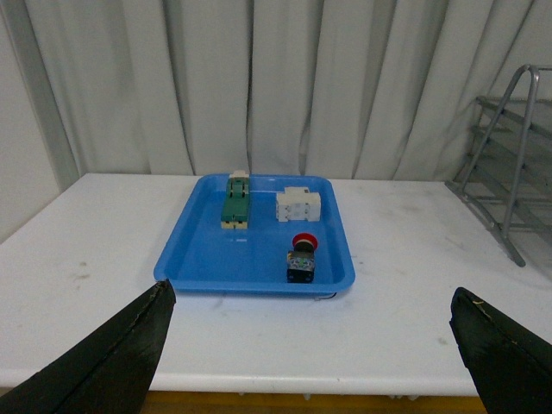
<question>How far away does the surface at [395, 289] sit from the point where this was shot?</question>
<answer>I'd estimate 47 centimeters.</answer>
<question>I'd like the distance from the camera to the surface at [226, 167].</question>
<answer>That's 74 centimeters.</answer>
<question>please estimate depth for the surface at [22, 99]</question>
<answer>That's 58 centimeters.</answer>
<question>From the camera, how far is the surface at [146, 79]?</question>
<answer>Maybe 63 centimeters.</answer>
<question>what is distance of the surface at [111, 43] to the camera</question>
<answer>Around 61 centimeters.</answer>
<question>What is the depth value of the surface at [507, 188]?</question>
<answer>It's about 59 centimeters away.</answer>
